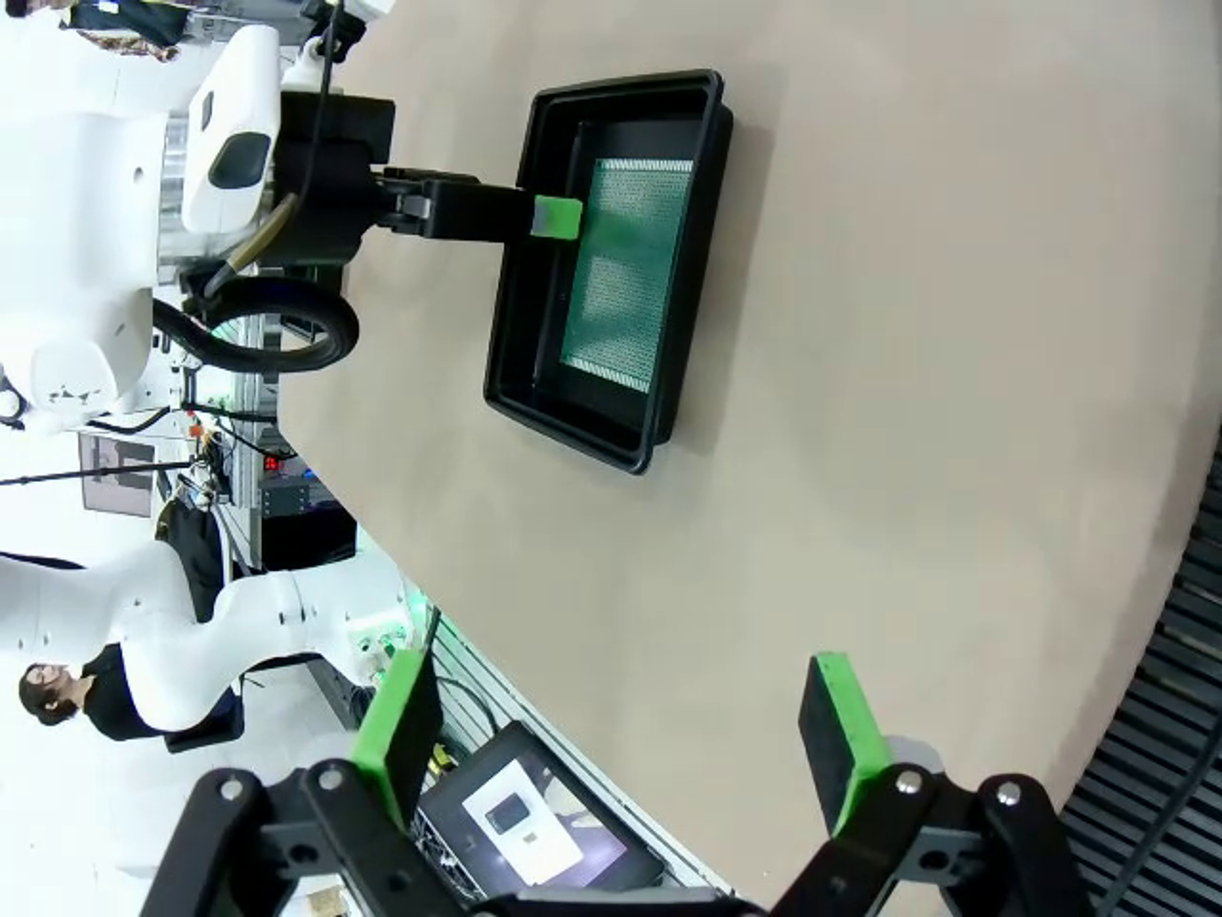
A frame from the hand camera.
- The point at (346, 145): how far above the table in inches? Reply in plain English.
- It's 5.6 inches up.
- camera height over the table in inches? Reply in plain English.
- It's 9.8 inches up.
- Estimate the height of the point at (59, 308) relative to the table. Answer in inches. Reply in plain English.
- It's 10.7 inches up.
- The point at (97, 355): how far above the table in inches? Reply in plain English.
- Its height is 10.0 inches.
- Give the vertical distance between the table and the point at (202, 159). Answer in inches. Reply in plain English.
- Its height is 8.4 inches.
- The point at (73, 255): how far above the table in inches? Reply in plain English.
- Its height is 10.5 inches.
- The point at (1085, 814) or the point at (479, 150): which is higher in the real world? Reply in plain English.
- The point at (1085, 814) is higher.
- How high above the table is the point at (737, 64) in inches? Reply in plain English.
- It's 0.0 inches up.
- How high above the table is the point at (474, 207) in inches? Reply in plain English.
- It's 3.2 inches up.
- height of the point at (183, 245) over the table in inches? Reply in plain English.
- It's 8.4 inches up.
